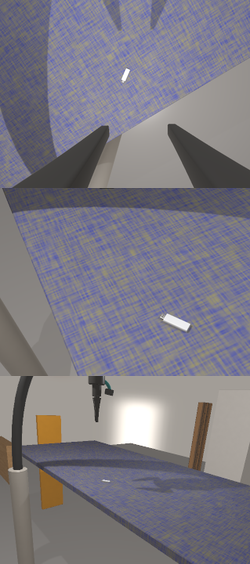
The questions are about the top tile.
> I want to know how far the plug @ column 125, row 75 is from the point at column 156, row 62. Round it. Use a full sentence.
The straight-line distance between the plug @ column 125, row 75 and the point at column 156, row 62 is 11 cm.
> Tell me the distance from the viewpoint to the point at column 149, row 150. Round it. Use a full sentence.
The distance from the camera to the point at column 149, row 150 is 136 cm.
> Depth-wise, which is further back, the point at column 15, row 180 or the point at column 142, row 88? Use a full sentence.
Out of the point at column 15, row 180 and the point at column 142, row 88, the one further from the camera is the point at column 15, row 180.
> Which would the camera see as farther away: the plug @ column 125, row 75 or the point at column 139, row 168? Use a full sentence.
Out of the plug @ column 125, row 75 and the point at column 139, row 168, the one further from the camera is the point at column 139, row 168.
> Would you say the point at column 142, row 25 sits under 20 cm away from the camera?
no
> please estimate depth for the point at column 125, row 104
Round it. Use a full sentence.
Along the camera's viewing axis, the point at column 125, row 104 is 42 cm out.
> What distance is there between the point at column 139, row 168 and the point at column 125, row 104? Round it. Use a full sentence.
A straight line from the point at column 139, row 168 to the point at column 125, row 104 would be 130 cm long.
